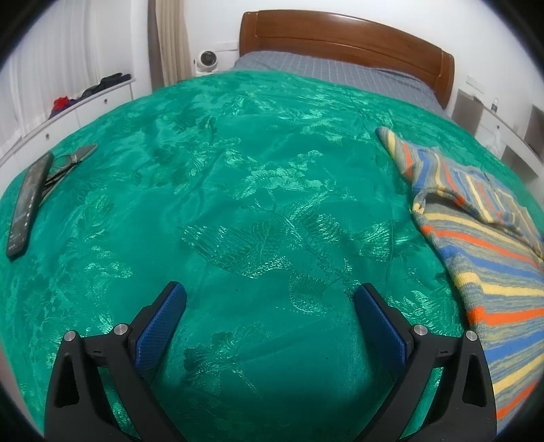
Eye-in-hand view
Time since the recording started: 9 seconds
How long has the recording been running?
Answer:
9 seconds
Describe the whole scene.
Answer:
A bed with a shiny green cover and a curved brown wooden headboard fills most of the view. A striped cloth is draped on the right, and a dark, narrow object lies near the left edge. White cabinets stand on both sides of the bed, and two dark gripper fingers reach in from the bottom.
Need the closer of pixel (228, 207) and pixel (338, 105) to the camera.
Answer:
pixel (228, 207)
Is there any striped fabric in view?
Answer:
Yes, a piece of multicoloured striped fabric lies on the right side.
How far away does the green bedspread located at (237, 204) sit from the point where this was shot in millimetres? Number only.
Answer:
137
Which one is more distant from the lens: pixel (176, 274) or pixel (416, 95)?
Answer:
pixel (416, 95)
